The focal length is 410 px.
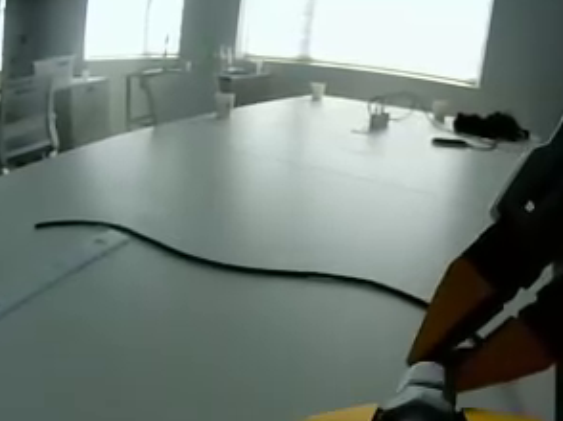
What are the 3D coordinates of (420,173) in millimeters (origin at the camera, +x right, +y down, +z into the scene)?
(318, -89, 895)

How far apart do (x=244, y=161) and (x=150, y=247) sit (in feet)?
1.372

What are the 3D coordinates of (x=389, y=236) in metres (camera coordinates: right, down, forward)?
(0.161, 0.039, 0.589)

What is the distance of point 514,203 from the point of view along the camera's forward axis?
5.17 inches

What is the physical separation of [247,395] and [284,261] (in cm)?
22.7

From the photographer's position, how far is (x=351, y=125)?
1.372m

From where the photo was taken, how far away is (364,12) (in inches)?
98.32

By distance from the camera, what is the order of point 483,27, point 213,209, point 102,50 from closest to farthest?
point 213,209 < point 483,27 < point 102,50

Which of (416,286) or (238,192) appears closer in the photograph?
(416,286)

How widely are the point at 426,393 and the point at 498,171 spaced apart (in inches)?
39.49

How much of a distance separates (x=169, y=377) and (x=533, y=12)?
95.36 inches

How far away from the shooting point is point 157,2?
3647 millimetres

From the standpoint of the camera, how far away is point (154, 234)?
59.1 cm

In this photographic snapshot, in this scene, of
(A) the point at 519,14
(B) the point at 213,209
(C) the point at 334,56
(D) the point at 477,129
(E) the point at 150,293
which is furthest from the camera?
(C) the point at 334,56

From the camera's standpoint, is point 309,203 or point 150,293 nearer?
point 150,293

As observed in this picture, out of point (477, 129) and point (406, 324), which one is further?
point (477, 129)

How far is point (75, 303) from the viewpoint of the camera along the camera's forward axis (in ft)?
1.416

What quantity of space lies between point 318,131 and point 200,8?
9.023 feet

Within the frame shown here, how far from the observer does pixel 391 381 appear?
32.6cm

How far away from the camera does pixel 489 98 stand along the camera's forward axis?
2097 millimetres

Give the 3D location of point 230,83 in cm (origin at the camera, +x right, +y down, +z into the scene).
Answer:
(-40.6, -89.8, 282.8)

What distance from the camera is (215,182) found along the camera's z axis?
792mm

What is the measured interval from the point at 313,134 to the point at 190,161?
1.415 feet
